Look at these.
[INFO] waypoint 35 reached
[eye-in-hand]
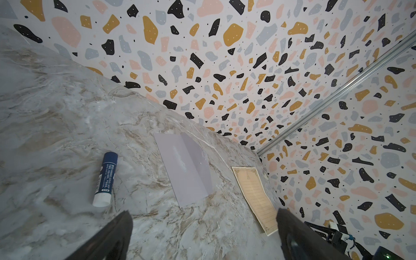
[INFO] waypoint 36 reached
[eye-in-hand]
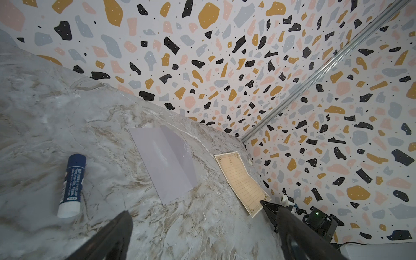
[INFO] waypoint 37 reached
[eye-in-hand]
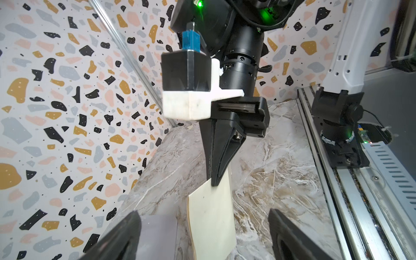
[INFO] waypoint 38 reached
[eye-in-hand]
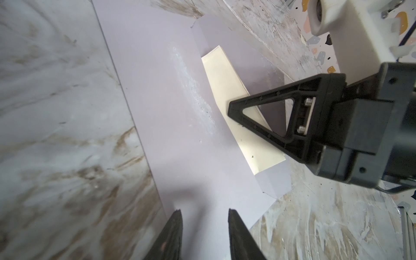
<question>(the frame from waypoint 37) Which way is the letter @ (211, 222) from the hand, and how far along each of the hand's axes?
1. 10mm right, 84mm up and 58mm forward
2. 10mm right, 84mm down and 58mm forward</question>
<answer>2</answer>
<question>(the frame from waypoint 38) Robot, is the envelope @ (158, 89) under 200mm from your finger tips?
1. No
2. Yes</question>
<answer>2</answer>
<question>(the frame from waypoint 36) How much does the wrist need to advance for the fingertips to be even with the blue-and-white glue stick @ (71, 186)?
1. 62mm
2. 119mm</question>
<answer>2</answer>
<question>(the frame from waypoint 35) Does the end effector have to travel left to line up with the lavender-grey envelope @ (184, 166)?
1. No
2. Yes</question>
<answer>2</answer>
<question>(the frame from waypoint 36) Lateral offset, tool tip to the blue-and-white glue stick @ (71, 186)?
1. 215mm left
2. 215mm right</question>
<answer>1</answer>
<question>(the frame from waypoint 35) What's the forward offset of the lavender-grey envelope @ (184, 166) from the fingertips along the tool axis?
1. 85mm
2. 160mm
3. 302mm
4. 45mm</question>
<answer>3</answer>
